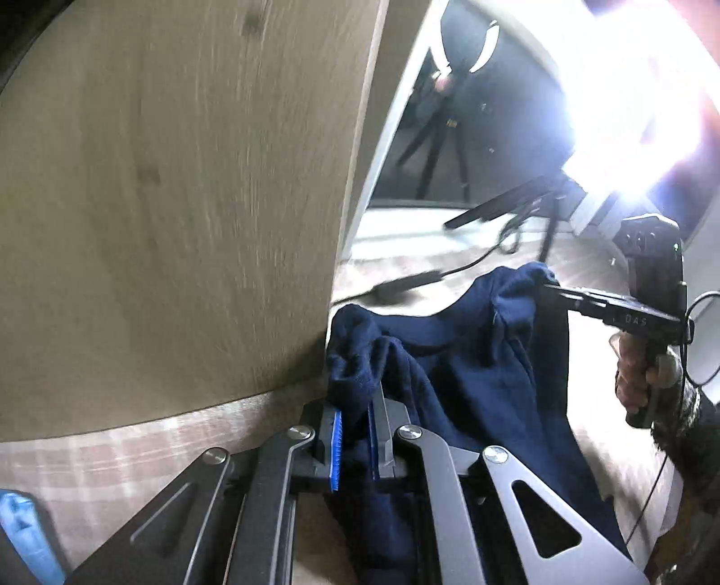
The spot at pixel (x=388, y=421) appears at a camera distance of 87 mm.
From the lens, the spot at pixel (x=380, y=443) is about 75 mm away.
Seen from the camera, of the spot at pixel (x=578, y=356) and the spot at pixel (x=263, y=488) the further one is the spot at pixel (x=578, y=356).
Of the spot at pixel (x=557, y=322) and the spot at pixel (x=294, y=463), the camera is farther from the spot at pixel (x=557, y=322).
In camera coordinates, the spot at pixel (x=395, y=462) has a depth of 68 mm.
